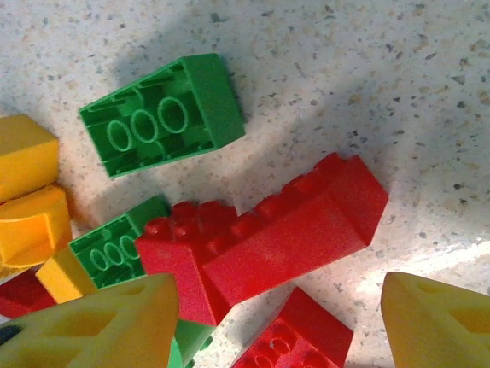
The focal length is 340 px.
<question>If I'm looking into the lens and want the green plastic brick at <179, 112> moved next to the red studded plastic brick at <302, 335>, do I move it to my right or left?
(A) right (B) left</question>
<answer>(B) left</answer>
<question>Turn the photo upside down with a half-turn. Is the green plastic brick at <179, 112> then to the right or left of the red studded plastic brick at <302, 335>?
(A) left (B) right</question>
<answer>(B) right</answer>
